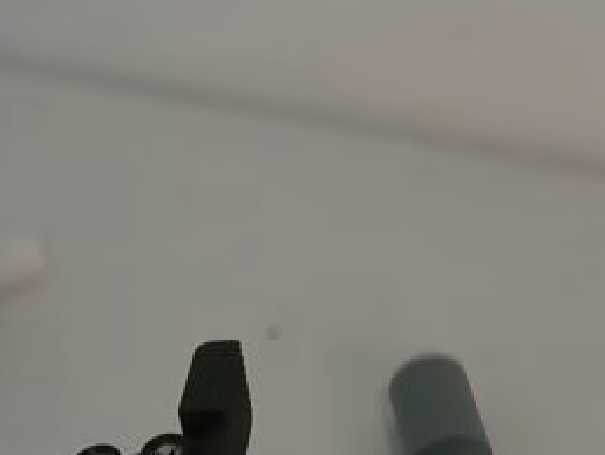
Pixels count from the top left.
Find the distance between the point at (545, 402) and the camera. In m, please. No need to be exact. 0.34 meters.
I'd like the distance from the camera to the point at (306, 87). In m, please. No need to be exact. 0.47 meters.
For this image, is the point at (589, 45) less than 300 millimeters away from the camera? Nope.
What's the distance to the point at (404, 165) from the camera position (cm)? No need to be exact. 48 centimeters.
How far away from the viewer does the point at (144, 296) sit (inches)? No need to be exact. 16 inches.
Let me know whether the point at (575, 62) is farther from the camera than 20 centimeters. Yep.
